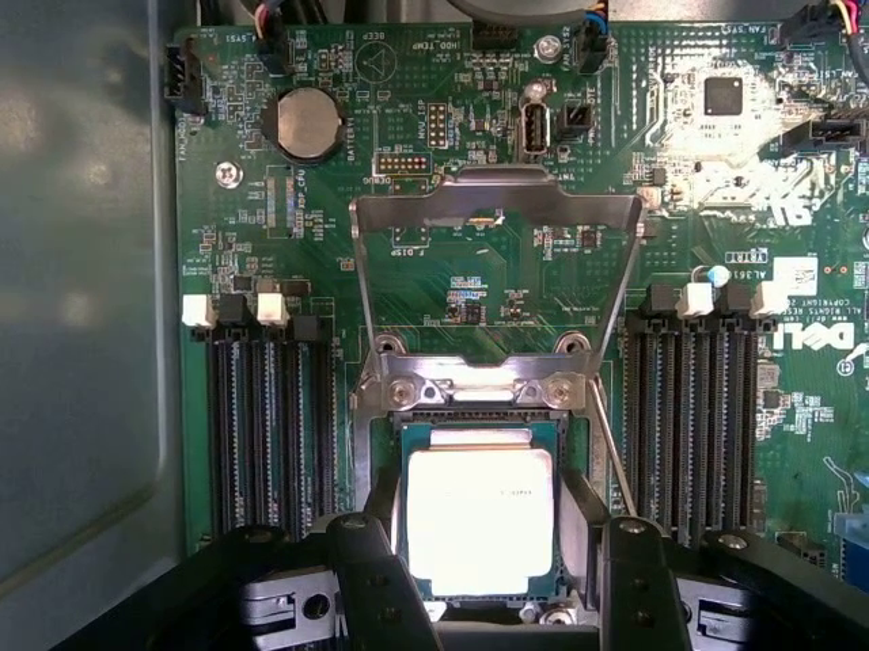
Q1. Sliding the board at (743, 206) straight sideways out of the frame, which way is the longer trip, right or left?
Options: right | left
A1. left

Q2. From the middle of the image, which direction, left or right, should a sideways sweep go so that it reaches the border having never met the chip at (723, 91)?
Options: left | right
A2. left

